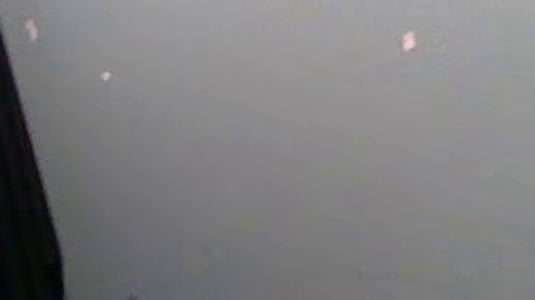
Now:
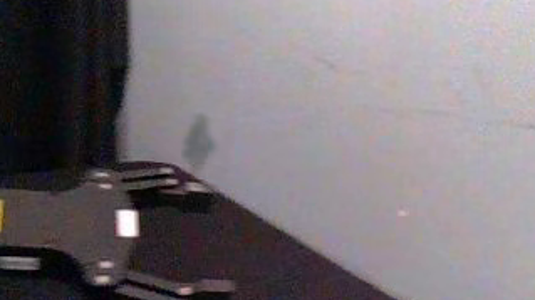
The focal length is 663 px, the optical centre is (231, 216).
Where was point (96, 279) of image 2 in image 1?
out of view
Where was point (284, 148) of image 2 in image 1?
out of view
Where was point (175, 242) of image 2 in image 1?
out of view
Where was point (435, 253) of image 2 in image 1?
out of view
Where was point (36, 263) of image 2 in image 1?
out of view
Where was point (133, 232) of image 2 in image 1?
out of view
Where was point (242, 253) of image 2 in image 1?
out of view
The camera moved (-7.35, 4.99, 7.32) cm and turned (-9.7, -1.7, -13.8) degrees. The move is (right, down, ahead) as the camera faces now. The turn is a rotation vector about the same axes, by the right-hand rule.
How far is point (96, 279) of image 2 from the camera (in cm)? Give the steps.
Same point in image 1: out of view, so can't triangulate
Depth by eye ≈ 32.4 cm
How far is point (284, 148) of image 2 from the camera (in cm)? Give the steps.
Same point in image 1: out of view, so can't triangulate
Depth by eye ≈ 68.7 cm
